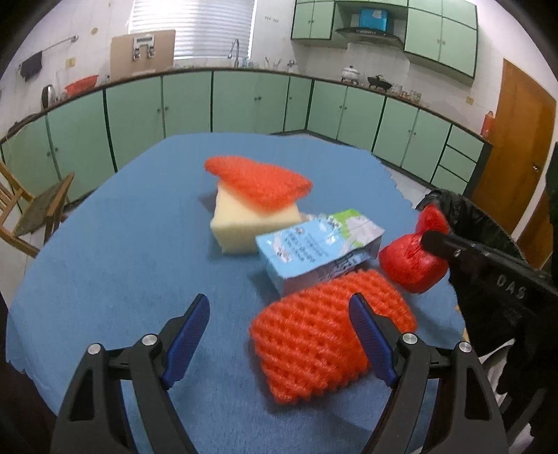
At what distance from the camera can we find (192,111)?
1.38 m

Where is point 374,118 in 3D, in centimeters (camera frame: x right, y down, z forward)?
(99.5, -124.4, 182.5)

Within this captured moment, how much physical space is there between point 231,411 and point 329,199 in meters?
0.28

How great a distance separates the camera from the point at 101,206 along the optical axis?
235 mm

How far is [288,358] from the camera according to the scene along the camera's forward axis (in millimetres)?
106

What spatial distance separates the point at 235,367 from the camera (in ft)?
0.40

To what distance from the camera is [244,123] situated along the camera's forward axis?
5.920 ft

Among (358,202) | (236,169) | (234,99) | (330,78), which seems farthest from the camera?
(330,78)

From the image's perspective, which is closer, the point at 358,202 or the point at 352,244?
the point at 352,244

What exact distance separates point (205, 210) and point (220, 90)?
171.5cm

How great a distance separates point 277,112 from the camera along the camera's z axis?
6.581 feet

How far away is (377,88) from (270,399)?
2.71 meters

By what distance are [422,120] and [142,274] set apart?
2298 millimetres

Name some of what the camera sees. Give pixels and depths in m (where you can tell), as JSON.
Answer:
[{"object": "crushed milk carton", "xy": [314, 251], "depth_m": 0.166}, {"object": "orange foam net", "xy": [314, 335]}, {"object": "pale yellow sponge block", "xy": [243, 223], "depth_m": 0.184}, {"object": "bag", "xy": [412, 263], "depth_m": 0.145}, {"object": "blue mat", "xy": [122, 244], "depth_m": 0.189}]

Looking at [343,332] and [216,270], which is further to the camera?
[216,270]

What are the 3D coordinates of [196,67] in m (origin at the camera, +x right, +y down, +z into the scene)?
(-0.634, -1.298, 1.155)

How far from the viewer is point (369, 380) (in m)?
0.12

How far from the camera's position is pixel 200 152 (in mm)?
394
